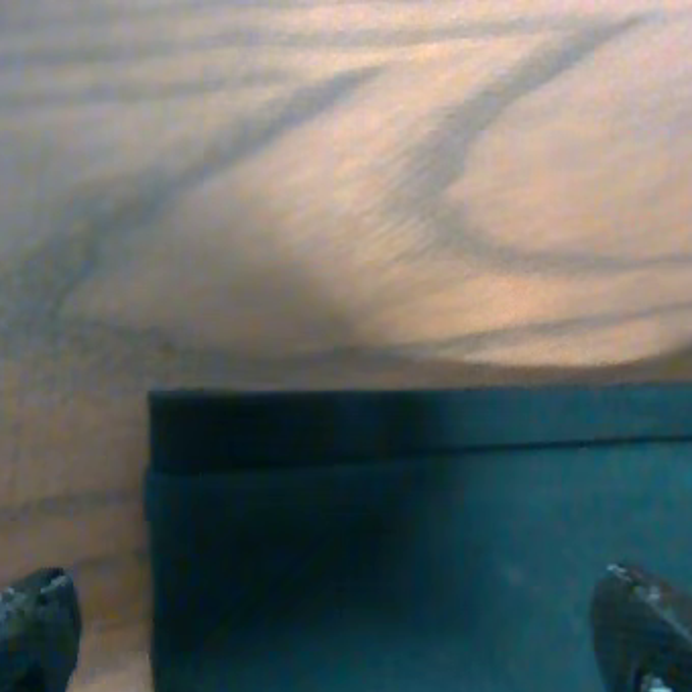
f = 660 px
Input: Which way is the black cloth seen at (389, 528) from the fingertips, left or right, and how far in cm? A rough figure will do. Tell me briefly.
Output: Probably 1 cm right.
